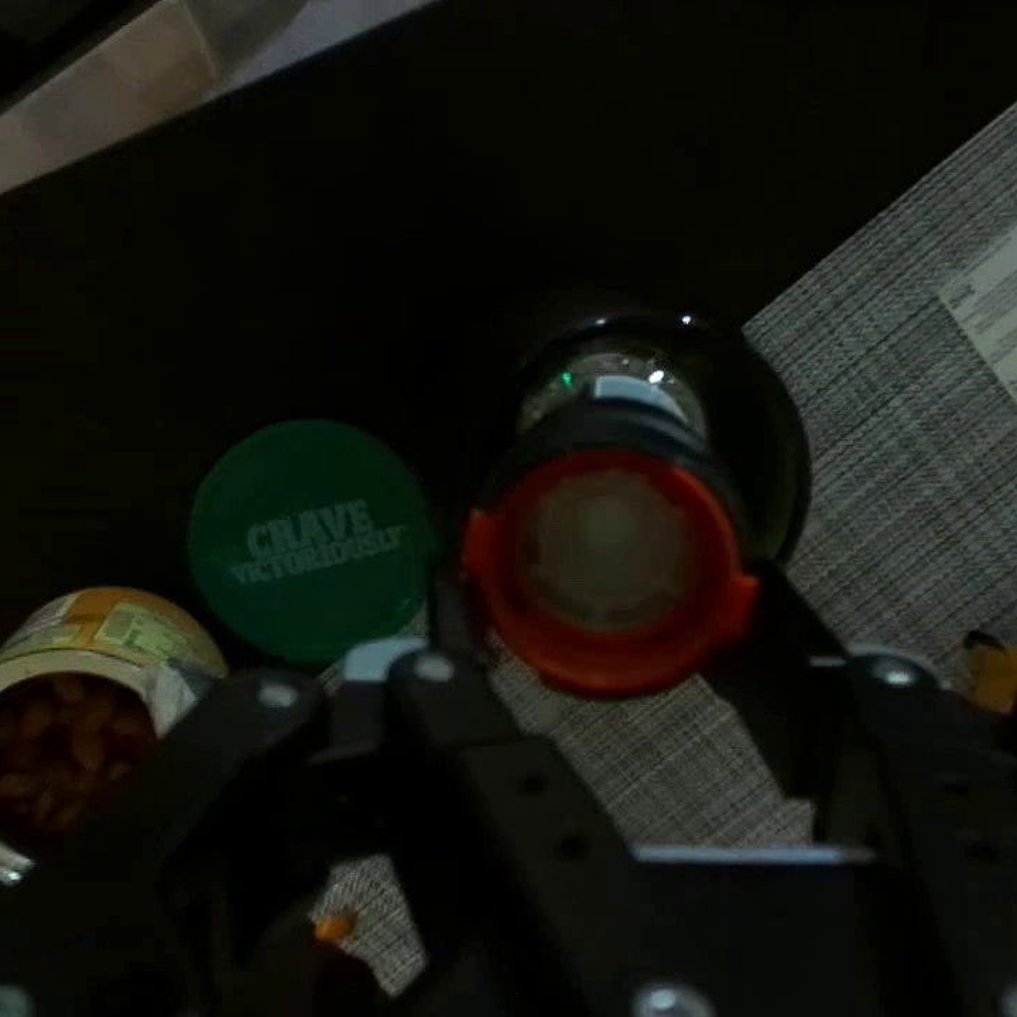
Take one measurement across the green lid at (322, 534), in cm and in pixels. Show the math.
True size ≈ 8.9 cm
Opposite edges: (198, 590), (421, 491)
Size in pixels = √((421 - 198)² + (590 - 491)²) = 244 px
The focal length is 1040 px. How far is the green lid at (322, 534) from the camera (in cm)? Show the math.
Distance = focal length × true size / size in pixels = 1040 × 8.9 / 244 = 37.9 cm
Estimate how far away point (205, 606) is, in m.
0.384
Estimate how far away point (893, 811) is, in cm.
9.3
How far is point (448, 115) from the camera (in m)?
0.339
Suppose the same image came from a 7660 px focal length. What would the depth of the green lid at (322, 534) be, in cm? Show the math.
Distance = focal length × true size / size in pixels = 7660 × 8.9 / 244 = 279.4 cm
